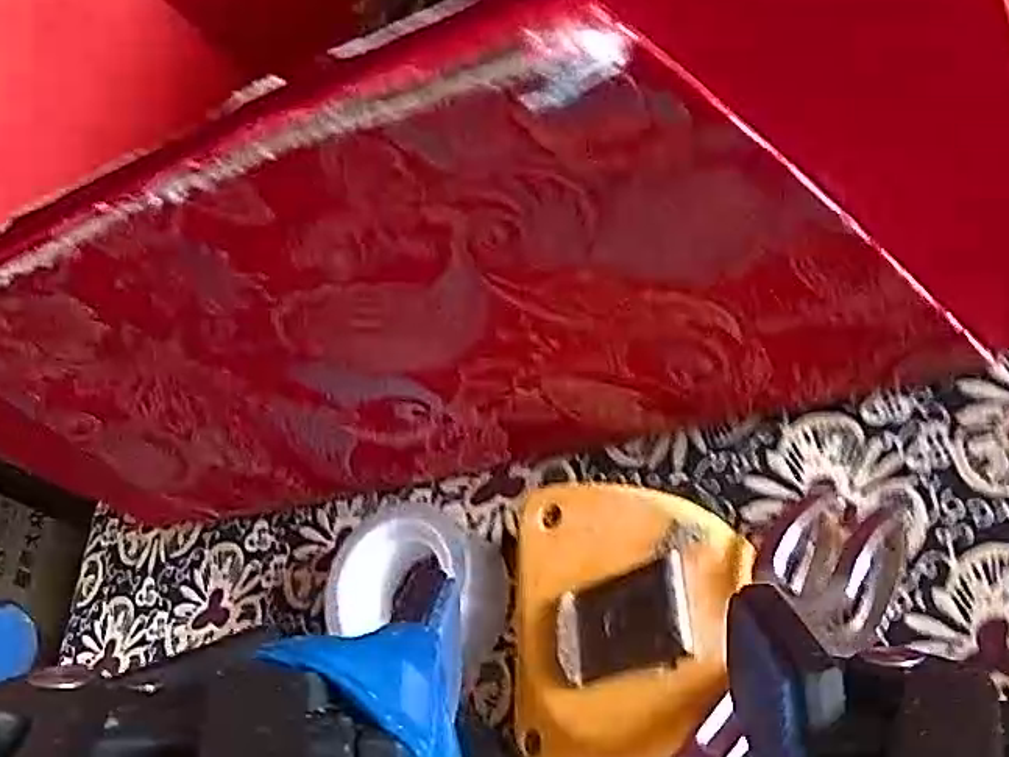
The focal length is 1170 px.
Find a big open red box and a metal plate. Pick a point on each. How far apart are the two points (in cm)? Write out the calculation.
Big open red box: pixel (482, 269), depth ≈ 20.8 cm
Metal plate: pixel (630, 628), depth ≈ 22.3 cm
Offset in the image plane ≈ 7.5 cm
Depth offset = 22.3 - 20.8 = 1.5 cm
Straight-line distance = √(offset in the image plane² + depth offset²) = √(7.5² + 1.5²) = 7.6 cm
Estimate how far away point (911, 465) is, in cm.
23.3
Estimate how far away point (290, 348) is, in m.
0.235
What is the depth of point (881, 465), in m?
0.236
